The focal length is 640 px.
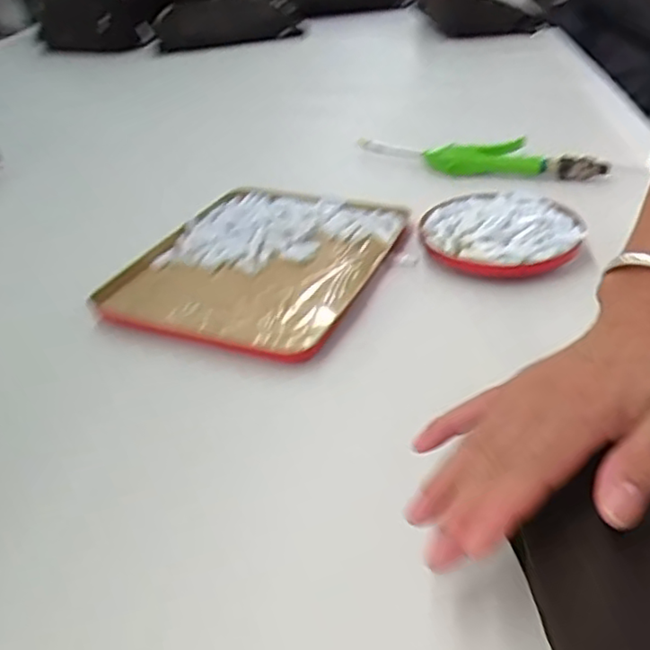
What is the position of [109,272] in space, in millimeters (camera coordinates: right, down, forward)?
(-708, -173, 2107)

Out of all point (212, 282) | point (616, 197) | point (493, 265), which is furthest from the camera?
point (616, 197)

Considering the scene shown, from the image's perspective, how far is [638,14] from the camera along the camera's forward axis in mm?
1370

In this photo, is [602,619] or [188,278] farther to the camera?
[188,278]

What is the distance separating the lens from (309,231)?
0.604 meters

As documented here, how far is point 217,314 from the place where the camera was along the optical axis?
502mm

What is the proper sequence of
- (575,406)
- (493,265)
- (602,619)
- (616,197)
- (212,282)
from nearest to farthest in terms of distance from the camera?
(602,619)
(575,406)
(493,265)
(212,282)
(616,197)

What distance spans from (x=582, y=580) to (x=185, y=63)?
1.426m

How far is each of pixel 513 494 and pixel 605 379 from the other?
0.219ft

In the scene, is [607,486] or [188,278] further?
[188,278]

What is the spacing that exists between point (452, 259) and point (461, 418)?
216mm

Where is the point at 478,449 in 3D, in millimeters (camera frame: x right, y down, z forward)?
(69, 56, 286)

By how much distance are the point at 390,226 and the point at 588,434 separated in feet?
1.226

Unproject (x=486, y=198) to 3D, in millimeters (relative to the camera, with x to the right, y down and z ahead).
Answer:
(149, -117, 593)

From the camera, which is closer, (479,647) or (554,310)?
(479,647)

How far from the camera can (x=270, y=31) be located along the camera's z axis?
1477 mm

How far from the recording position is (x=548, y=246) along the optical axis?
51.2 centimetres

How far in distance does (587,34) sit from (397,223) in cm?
101.5

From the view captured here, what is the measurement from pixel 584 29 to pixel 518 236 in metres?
1.048

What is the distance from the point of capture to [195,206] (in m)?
1.930

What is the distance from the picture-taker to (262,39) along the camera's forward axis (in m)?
1.461

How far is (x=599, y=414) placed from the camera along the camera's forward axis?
0.266 metres

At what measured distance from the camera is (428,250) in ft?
1.744
